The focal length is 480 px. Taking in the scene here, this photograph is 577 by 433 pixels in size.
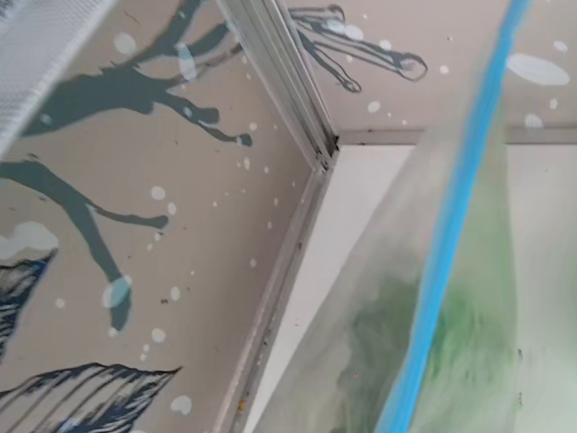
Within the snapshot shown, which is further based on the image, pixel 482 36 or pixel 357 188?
pixel 357 188

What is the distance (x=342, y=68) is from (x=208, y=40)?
155mm

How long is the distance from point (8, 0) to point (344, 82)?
0.363 m

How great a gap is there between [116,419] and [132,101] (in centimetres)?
24.8

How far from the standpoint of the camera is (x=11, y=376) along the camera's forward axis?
0.350 metres

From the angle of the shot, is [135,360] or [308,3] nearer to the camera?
[135,360]

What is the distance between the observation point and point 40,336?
367 millimetres

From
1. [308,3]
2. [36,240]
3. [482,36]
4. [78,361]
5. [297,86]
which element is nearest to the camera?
[36,240]

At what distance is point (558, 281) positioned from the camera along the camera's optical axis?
1.250 feet

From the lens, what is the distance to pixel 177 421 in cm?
47.4

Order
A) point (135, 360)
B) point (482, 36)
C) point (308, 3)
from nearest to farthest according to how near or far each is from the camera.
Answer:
point (135, 360)
point (482, 36)
point (308, 3)

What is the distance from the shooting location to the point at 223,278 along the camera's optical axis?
0.524 metres

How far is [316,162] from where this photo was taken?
25.63 inches

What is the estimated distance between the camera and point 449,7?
463 mm

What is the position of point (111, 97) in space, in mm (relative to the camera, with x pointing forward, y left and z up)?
(411, 133, 84)

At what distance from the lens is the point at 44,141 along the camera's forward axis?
1.213 ft

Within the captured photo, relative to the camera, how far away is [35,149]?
14.33 inches

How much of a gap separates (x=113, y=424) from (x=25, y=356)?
97 millimetres

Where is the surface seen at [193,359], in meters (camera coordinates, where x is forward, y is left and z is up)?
(0.491, 0.091, -0.136)

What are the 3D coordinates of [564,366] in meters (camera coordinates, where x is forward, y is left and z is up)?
(0.345, -0.219, -0.111)

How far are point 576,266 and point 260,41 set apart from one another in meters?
0.379

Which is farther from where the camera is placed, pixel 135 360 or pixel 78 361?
pixel 135 360

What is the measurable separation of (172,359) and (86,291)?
0.367ft
